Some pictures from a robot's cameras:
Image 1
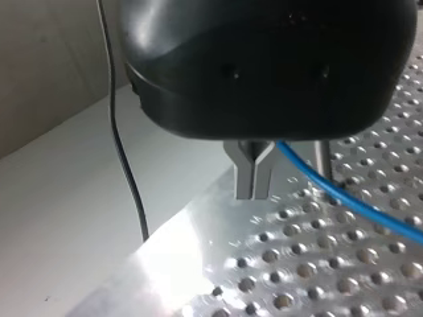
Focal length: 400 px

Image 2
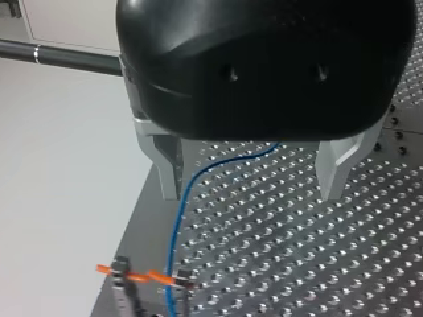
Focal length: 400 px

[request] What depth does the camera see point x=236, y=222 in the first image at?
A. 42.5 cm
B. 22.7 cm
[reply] B.
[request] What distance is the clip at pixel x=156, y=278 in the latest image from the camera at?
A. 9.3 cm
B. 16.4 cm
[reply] B.
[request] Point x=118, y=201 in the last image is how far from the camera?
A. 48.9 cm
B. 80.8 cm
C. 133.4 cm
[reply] C.
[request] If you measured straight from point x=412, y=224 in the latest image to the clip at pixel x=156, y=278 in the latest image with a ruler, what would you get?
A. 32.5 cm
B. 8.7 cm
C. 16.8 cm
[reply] A.
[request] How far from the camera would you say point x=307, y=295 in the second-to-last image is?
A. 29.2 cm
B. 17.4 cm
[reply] B.
